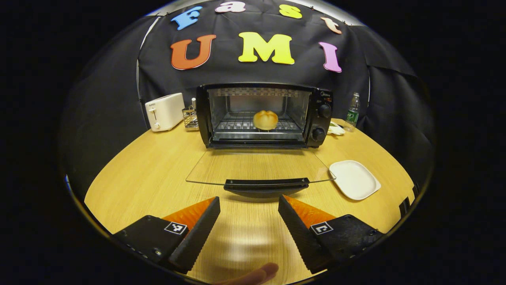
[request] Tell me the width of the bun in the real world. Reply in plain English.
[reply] The real-world width of the bun is close to 6.6 cm.
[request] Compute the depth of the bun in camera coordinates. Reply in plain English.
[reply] Judging by eye, the bun is 32.0 cm from the camera.
